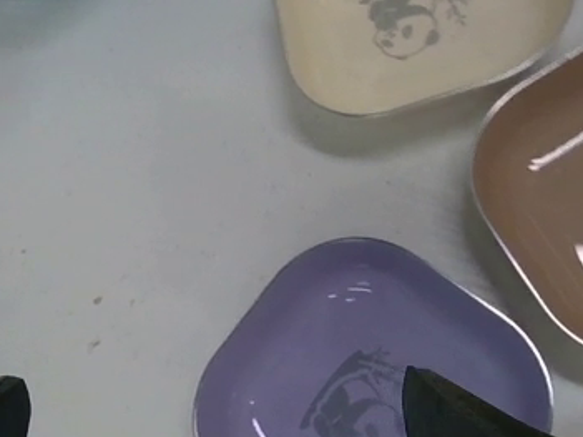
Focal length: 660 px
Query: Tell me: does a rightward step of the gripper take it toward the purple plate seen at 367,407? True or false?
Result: True
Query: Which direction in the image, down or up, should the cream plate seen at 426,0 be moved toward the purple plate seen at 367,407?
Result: down
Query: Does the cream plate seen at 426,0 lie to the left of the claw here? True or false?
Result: False
